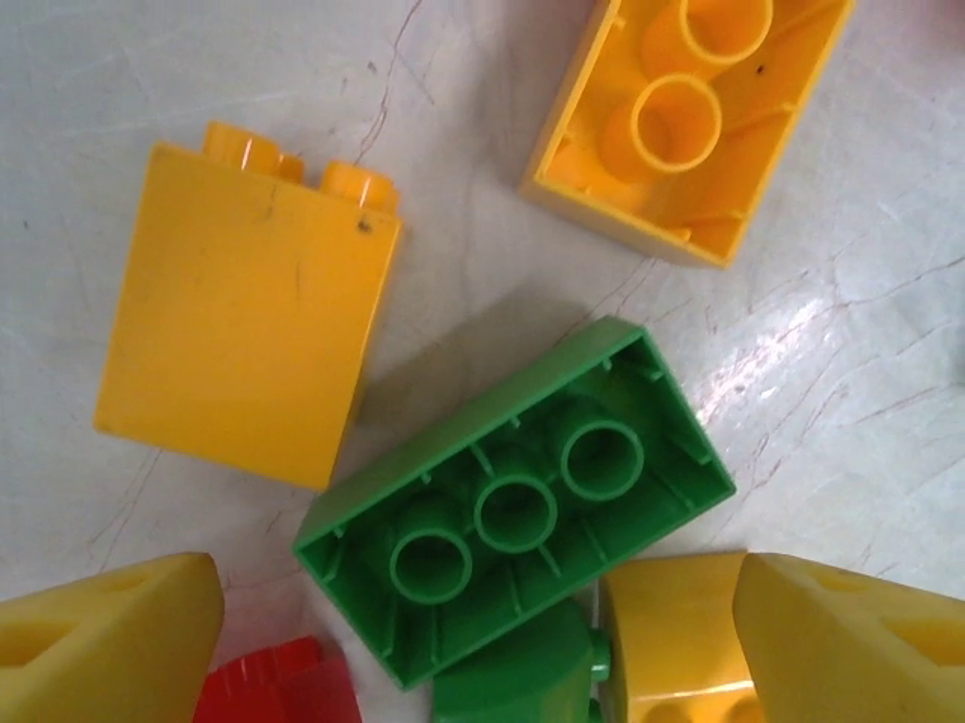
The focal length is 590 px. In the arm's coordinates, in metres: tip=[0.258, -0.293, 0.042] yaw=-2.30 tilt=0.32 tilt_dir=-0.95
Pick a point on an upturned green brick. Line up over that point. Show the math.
Upturned green brick: at (511, 505)
Spot straight below the gripper: (477, 577)
Error right in the picture ≈ 0.006 m
Error up in the picture ≈ 0.010 m
Picture right, in the arm's axes = (cos(yaw), sin(yaw)) = (cos(-2.30), sin(-2.30)) = (-0.666, -0.746)
Picture up, in the arm's axes = (-sin(yaw), cos(yaw)) = (0.746, -0.666)
Move = error right × picture right + error up × picture up = 0.006 × (-0.666, -0.746) + 0.010 × (0.746, -0.666) = (0.003, -0.011) m
Target = tip + move = (0.258, -0.293) + (0.003, -0.011) = (0.261, -0.304) m
Length of the move = √(0.003² + (-0.011)²) = 0.011 m
Already lined up (within 0.02 m)? 0.011 < 0.02, so yes
